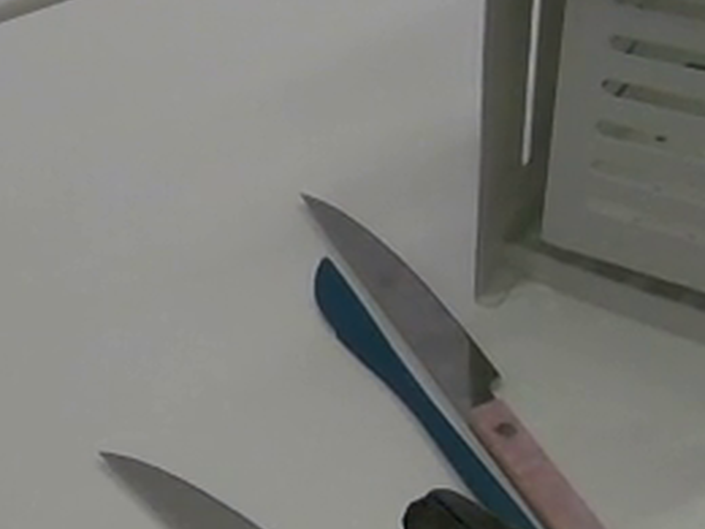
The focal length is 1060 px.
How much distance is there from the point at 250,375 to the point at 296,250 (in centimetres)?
6.1

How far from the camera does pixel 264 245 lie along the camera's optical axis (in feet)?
1.288

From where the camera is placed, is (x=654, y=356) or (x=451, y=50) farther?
(x=451, y=50)

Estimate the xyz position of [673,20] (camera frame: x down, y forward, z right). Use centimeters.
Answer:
(-5.7, 28.0, 7.5)

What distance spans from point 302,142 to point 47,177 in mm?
105

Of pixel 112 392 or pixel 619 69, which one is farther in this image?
pixel 112 392

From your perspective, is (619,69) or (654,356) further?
(654,356)

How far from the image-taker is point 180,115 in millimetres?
457

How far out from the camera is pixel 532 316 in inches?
14.14

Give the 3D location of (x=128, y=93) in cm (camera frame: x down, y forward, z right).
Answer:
(-7.6, 47.2, -10.0)

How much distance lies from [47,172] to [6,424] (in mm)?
136

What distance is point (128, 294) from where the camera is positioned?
1.236 ft

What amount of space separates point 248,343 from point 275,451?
47 millimetres

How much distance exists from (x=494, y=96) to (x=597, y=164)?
0.035 m

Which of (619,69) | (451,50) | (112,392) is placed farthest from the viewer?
(451,50)

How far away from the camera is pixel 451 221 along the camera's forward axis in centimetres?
39.7

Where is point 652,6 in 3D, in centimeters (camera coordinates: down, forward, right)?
(-6.1, 28.2, 7.0)

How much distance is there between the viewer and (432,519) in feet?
0.464

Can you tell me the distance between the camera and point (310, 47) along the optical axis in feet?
1.603

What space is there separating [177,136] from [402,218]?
0.354 ft

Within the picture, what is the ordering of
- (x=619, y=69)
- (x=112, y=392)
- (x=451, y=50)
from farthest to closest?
(x=451, y=50) > (x=112, y=392) > (x=619, y=69)

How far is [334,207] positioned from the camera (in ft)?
1.332

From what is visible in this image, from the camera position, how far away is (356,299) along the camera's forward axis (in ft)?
1.208
